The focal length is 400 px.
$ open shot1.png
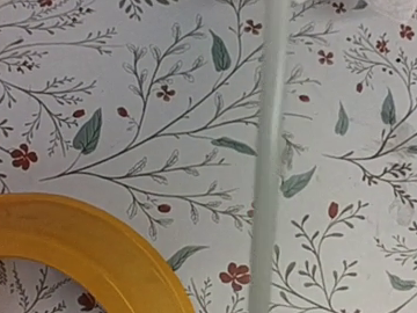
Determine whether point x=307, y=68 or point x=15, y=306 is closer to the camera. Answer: The closer one is point x=15, y=306.
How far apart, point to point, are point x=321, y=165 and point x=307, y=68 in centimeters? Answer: Looks like 7.5 centimetres.
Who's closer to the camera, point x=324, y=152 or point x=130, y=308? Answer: point x=130, y=308
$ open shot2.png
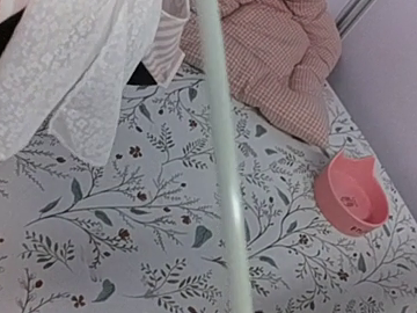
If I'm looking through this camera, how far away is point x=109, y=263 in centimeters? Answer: Point x=109, y=263 sits about 36.5 centimetres away.
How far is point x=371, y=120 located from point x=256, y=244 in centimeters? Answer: Approximately 47.1 centimetres.
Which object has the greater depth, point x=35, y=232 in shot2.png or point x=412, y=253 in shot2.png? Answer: Point x=412, y=253 in shot2.png sits farther back.
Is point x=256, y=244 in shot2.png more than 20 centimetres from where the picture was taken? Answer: Yes
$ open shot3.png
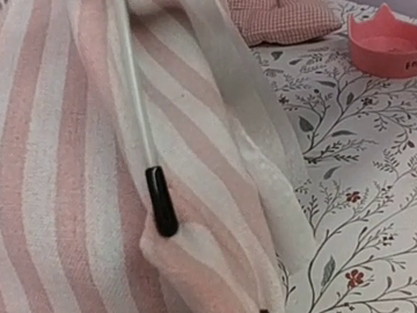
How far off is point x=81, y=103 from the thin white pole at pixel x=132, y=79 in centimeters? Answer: Straight line: 2.1 centimetres.
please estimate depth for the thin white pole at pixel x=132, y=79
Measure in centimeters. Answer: Close to 9.4 centimetres.
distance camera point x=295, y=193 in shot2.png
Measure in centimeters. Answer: Around 55.0 centimetres.
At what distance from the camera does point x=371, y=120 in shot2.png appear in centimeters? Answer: It's about 78.7 centimetres away.
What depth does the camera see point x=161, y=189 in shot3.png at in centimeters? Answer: 8.8 centimetres.
